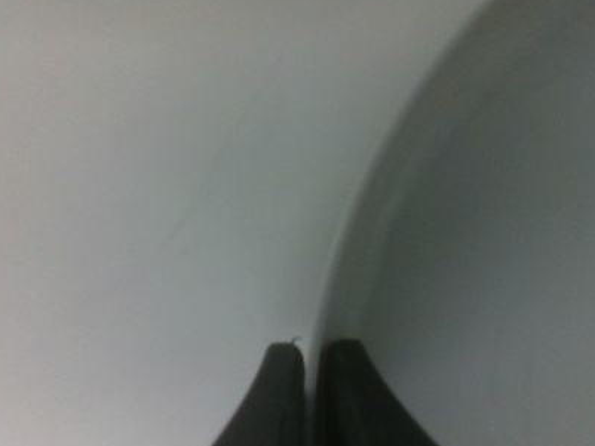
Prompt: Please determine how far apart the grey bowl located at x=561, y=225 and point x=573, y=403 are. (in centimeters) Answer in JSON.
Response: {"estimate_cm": 3.6}

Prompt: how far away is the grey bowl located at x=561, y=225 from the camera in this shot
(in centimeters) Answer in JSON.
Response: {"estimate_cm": 12.1}

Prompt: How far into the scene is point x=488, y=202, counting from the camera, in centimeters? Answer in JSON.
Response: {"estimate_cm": 12.0}

